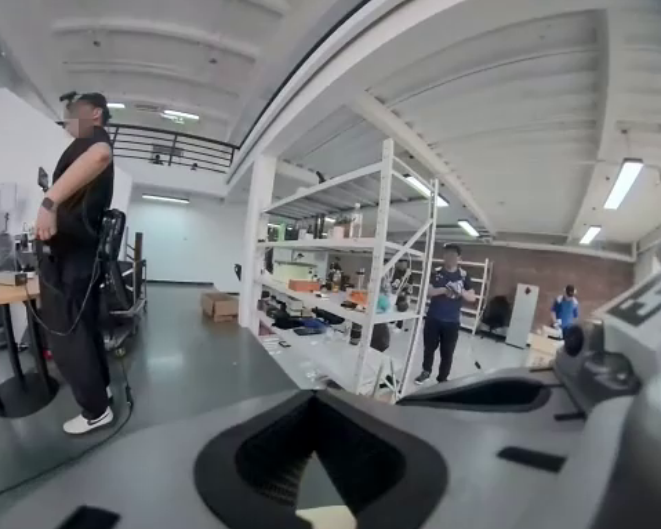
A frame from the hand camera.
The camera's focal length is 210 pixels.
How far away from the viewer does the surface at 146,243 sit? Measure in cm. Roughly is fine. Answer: 383 centimetres
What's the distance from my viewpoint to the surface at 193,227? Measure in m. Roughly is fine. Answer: 4.47 metres
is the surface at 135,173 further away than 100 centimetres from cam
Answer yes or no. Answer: yes
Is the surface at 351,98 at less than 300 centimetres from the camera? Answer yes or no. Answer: yes
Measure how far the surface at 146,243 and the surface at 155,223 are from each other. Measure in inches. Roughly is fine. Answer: 20 inches
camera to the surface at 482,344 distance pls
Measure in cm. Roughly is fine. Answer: 408 centimetres
